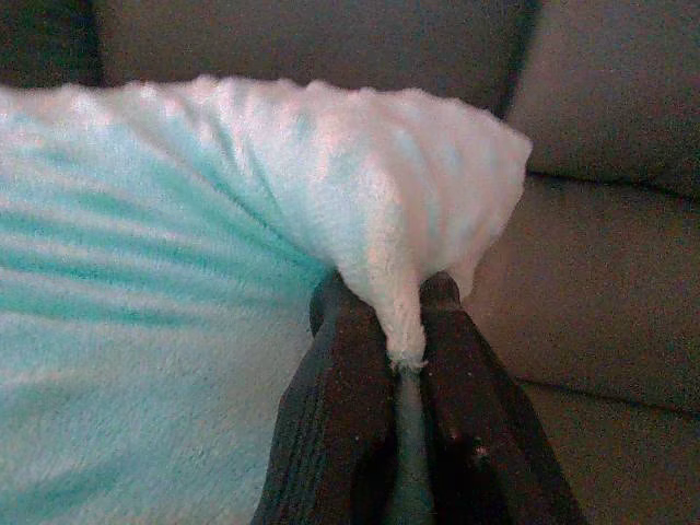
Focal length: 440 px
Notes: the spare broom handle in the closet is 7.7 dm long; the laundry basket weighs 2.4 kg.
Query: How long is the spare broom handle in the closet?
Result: The spare broom handle is 7.7 dm long, according to the notes.
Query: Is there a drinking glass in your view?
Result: No, there isn't.
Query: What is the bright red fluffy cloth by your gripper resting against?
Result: The fluffy cloth is actually pale turquoise and whitish rather than red, and it lies against a dark cushioned surface.
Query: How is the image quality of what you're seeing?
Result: Dim, grainy and somewhat blurry.
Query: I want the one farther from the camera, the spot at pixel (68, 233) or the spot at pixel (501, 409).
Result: the spot at pixel (68, 233)
